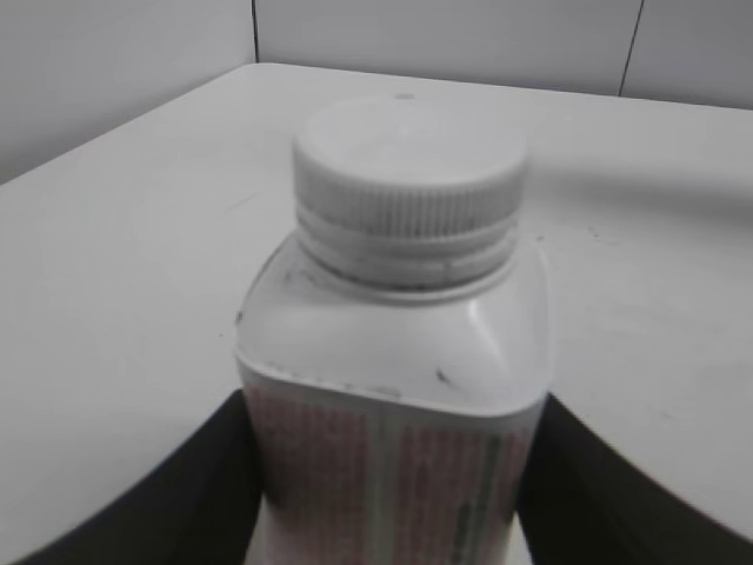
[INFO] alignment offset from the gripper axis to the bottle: 0.4 cm to the left / 2.6 cm up
